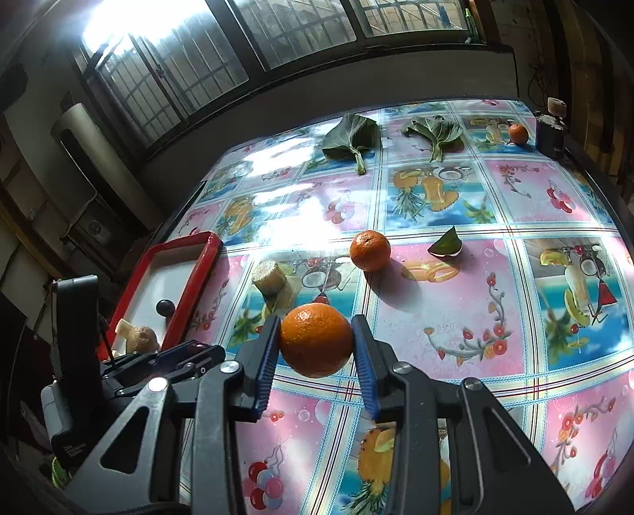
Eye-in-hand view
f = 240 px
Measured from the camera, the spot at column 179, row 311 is 242 mm away.
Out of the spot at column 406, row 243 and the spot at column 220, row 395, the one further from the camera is the spot at column 406, row 243.
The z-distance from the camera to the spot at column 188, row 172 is 1476 mm.
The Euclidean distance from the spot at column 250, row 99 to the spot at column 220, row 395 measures 1380 mm.
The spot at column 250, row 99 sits 1058 mm from the camera.
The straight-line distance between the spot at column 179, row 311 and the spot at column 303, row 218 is 187 mm.
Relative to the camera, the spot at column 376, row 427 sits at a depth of 132 mm.
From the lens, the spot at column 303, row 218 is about 301 mm away.
